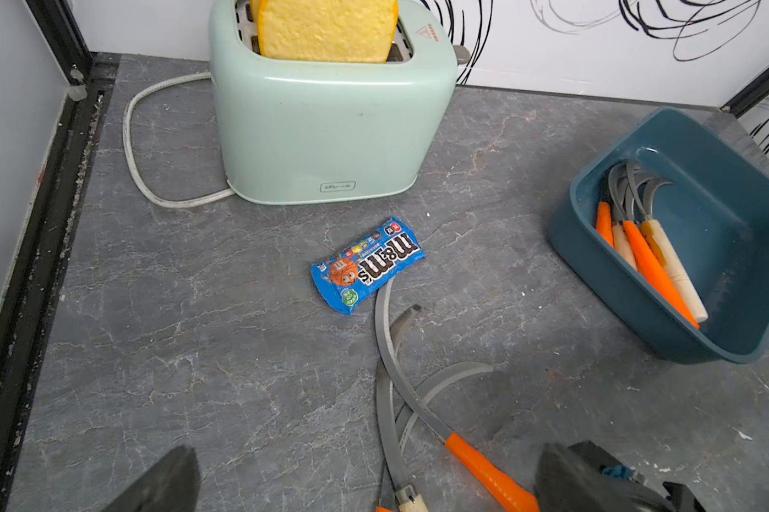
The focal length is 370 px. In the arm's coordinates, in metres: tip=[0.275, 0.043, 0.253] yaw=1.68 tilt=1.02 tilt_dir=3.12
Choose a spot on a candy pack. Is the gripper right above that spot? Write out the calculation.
Candy pack: pixel (349, 277)
Going straight down, the gripper lands at: (305, 478)
Gap right in the picture ≈ 0.031 m
Gap up in the picture ≈ 0.168 m
Picture right, in the arm's axes = (cos(yaw), sin(yaw)) = (cos(1.68), sin(1.68)) = (-0.109, 0.994)
Picture up, in the arm's axes = (-sin(yaw), cos(yaw)) = (-0.994, -0.109)
Move = gap right × picture right + gap up × picture up = 0.031 × (-0.109, 0.994) + 0.168 × (-0.994, -0.109) = (-0.170, 0.013) m
Goal = tip + move = (0.275, 0.043) + (-0.170, 0.013) = (0.105, 0.056) m
Length of the move = √((-0.170)² + 0.013²) = 0.170 m
Lined up (within 0.02 m)? 0.170 ≥ 0.02, so no
